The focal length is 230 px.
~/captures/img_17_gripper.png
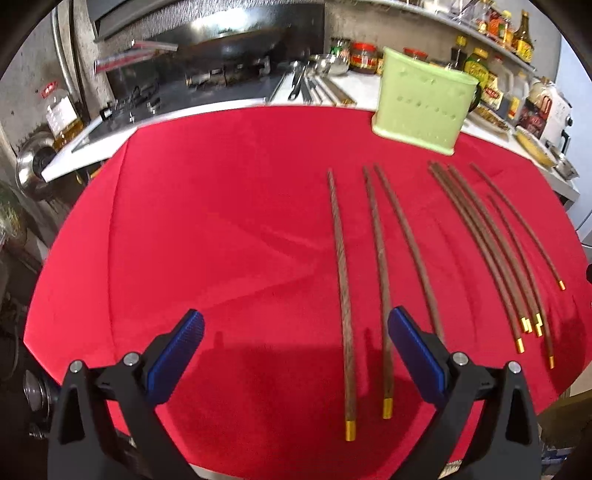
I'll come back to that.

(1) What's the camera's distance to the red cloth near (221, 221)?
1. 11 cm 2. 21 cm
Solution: 2.
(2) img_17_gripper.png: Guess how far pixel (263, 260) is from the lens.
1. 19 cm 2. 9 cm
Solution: 1.
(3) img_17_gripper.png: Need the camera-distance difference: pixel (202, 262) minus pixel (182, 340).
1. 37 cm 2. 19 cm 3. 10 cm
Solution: 3.
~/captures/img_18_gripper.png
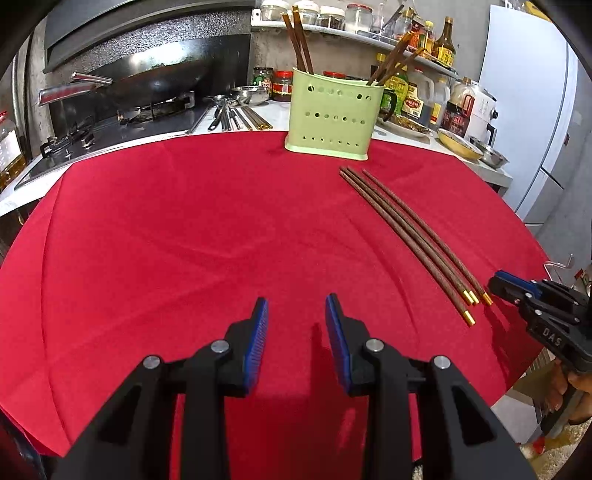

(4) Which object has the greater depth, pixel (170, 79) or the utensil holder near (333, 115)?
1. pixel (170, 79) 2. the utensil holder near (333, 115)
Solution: 1.
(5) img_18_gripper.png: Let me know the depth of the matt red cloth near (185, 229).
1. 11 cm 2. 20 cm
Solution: 2.
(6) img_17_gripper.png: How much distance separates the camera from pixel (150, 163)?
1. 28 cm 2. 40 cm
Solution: 1.
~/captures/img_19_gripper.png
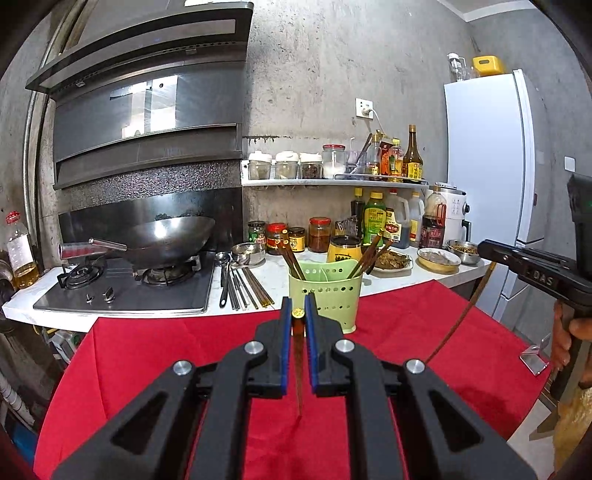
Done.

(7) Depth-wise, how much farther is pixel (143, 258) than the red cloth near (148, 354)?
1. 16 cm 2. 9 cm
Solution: 1.
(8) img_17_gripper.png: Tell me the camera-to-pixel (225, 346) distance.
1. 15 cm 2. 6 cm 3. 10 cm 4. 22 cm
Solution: 1.
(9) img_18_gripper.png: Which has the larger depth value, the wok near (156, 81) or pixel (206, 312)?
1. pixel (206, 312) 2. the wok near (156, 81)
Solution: 2.
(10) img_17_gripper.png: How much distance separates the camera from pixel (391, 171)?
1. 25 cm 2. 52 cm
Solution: 1.
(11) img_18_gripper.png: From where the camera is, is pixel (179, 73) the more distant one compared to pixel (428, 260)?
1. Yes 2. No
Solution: 1.
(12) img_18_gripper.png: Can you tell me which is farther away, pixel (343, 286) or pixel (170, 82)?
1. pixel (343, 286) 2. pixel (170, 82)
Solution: 2.
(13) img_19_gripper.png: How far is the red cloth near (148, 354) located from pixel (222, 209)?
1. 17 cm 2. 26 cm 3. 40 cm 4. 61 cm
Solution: 4.
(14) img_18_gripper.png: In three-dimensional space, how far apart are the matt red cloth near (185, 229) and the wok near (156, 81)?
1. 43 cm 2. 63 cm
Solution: 1.
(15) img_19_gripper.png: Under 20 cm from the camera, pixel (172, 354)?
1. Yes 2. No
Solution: 2.
